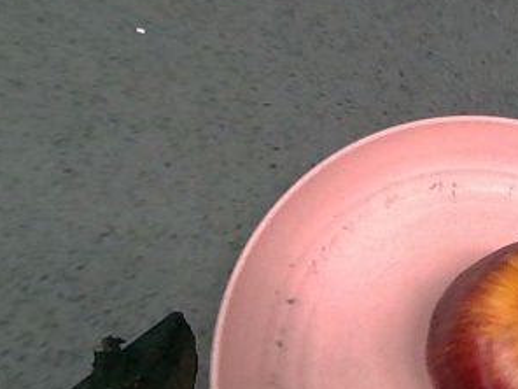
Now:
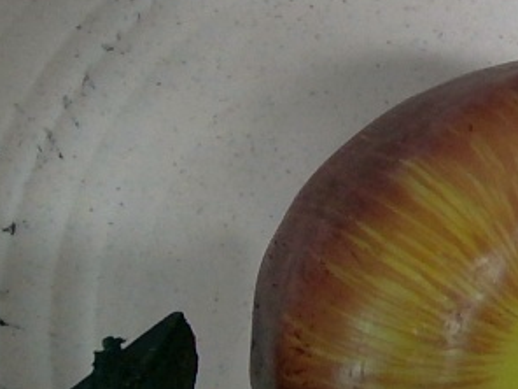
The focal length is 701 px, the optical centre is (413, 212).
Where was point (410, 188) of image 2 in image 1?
[503, 263]
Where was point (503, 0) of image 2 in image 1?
out of view
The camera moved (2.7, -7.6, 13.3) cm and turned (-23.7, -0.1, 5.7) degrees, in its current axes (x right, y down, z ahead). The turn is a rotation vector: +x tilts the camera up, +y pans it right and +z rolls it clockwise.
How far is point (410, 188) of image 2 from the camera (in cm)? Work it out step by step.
Match in image 1: (503, 263)
Lens distortion: small
With the camera's turn undone = (503, 263) rotated by (23.7, 0.1, -5.7) degrees = (499, -47)
Parallax in y = -47 - 188 = -235 px
Pixels from centre = -47 - 212 = -259 px
Depth = (focal length × move down - pixels from centre × move ahead) / parallax = (701 × (-7.6) - (-259) × 13.3) / (-235) = (-5327.6 - (-3444.7)) / (-235) = -1882.9 / (-235) = 8.0 cm
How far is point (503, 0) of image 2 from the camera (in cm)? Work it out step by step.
Match in image 1: out of view, so can't triangulate
Estimated depth ≈ 15.5 cm
